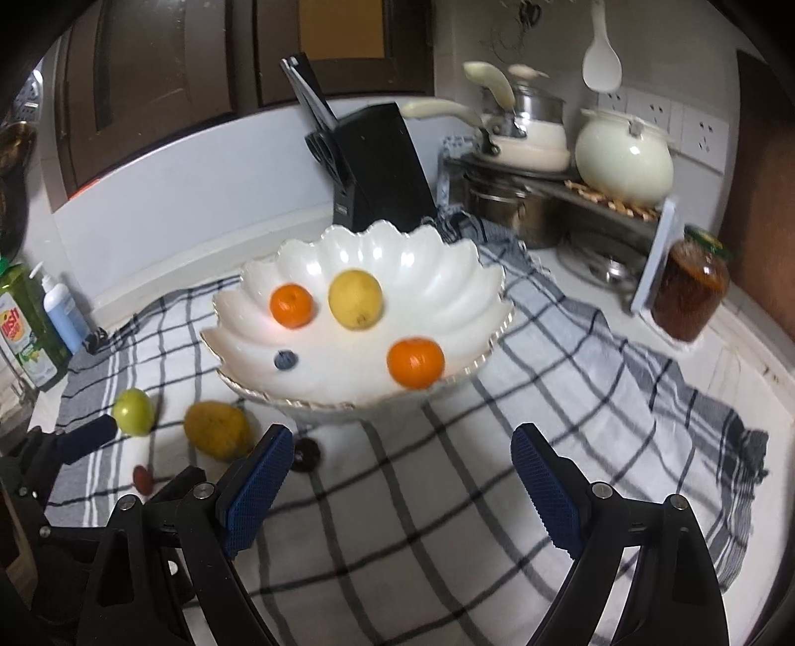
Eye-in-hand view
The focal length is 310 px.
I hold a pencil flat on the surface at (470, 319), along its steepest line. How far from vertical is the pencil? 43 degrees
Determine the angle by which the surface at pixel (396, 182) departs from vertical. 0 degrees
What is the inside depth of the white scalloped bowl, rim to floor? 2.5 in
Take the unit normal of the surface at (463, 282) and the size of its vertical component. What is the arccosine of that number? 54 degrees
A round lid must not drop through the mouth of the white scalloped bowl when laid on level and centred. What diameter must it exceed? 10.8 in
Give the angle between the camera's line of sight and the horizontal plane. 39 degrees
